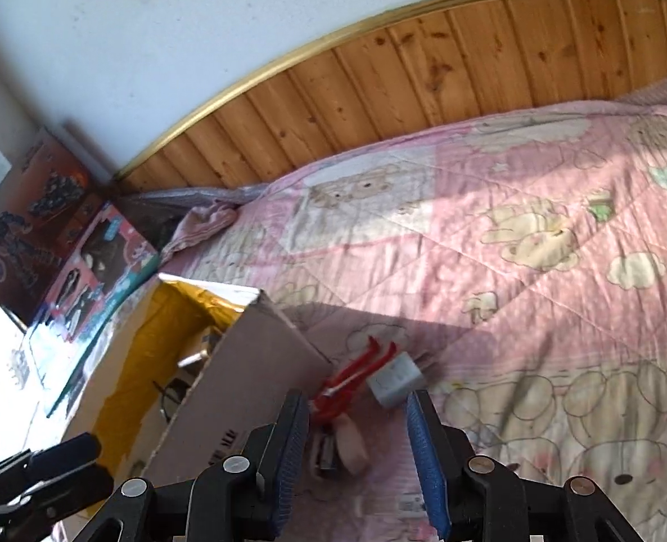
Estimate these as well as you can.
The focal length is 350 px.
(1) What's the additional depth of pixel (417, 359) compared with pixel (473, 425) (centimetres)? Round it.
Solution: 7
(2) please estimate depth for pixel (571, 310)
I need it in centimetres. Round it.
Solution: 24
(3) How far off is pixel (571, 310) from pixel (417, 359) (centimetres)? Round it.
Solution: 15
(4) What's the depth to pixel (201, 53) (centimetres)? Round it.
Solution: 51
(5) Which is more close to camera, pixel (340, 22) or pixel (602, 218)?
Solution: pixel (602, 218)
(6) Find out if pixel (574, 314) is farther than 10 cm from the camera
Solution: yep
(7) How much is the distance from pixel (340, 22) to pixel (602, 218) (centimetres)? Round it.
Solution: 46
